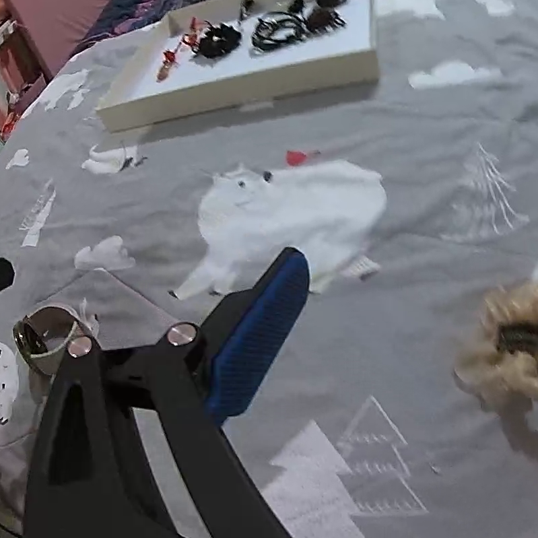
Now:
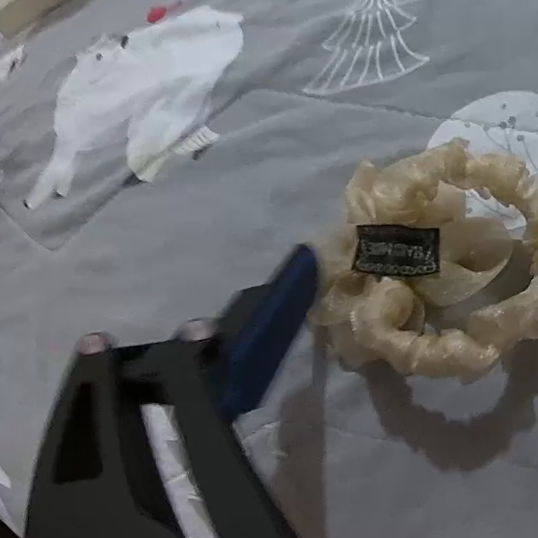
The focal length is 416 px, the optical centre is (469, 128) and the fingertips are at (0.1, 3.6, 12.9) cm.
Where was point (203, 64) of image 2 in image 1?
[356, 211]
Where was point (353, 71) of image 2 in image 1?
[476, 225]
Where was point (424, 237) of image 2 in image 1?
out of view
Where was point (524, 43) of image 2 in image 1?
out of view
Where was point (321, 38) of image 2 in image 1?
[450, 199]
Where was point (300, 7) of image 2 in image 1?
[428, 173]
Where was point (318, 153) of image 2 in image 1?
[460, 281]
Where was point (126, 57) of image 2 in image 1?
[272, 190]
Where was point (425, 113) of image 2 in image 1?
[528, 254]
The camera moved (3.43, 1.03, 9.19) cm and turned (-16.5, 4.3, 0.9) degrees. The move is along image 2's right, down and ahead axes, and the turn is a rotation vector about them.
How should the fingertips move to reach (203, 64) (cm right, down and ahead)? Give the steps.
In image 1: (356, 211)
Lens distortion: too large to triangulate
Depth by eye ≈ 17.1 cm
Right of the camera ≈ -13.0 cm
Down from the camera ≈ -3.1 cm
Offset = (right, down, depth) - fingertips = (-13.0, -3.1, 17.1) - (0.1, 3.6, 12.9) = (-13.1, -6.7, 4.2) cm
If I closed now, would that point be between the fingertips? no
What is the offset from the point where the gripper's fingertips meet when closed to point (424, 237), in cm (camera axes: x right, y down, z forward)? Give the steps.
In image 1: out of view, so can't triangulate
Depth by eye ≈ 11.8 cm
Right of the camera = (x - centre x) · depth / focal length = (424 - 469) · 11.8 / 416 = -1.3 cm
Down from the camera = (y - centre y) · depth / focal length = (237 - 128) · 11.8 / 416 = 3.1 cm
Offset = (right, down, depth) - fingertips = (-1.3, 3.1, 11.8) - (0.1, 3.6, 12.9) = (-1.4, -0.5, -1.1) cm
If I closed now, would that point be between the fingertips? yes
